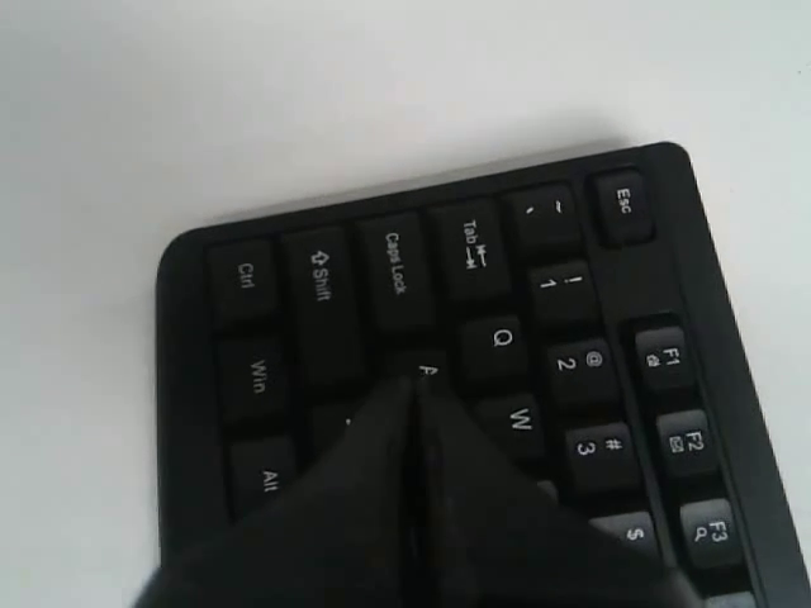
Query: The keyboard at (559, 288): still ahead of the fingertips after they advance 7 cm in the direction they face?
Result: no
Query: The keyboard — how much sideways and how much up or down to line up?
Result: right by 3.5 cm, then up by 2.0 cm
